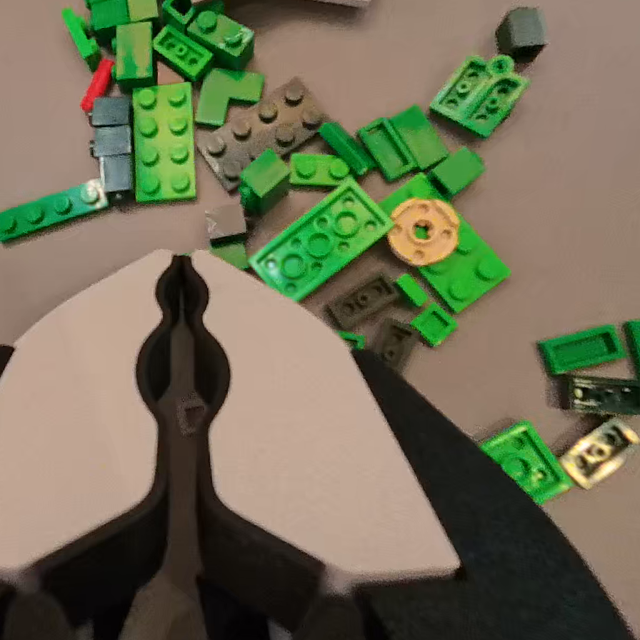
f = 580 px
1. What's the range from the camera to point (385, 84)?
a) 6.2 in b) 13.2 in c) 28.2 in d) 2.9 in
a
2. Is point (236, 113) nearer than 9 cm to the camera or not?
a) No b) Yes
a
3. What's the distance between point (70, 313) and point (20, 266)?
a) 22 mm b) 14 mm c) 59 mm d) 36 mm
c
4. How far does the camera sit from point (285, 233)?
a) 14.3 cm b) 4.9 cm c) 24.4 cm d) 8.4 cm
a
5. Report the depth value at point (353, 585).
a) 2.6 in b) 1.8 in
a
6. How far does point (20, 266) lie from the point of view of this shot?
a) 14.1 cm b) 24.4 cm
a
